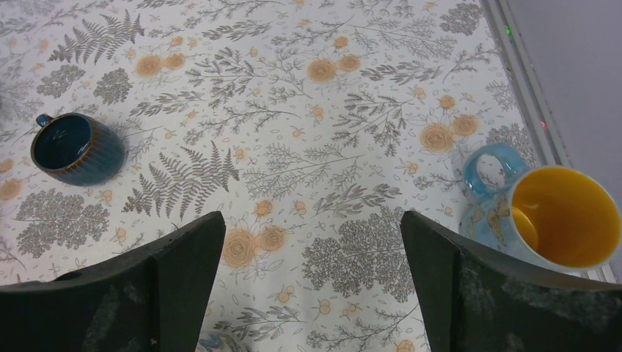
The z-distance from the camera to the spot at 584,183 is 0.264 m.
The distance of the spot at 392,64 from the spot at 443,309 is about 0.401 m.
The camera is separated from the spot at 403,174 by 0.390 m.
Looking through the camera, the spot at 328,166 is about 0.401 m away.
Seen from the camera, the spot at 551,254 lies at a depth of 0.300 m.
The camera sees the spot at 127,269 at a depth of 0.081 m.
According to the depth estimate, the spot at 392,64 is 0.442 m from the camera.
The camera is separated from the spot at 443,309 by 0.103 m.
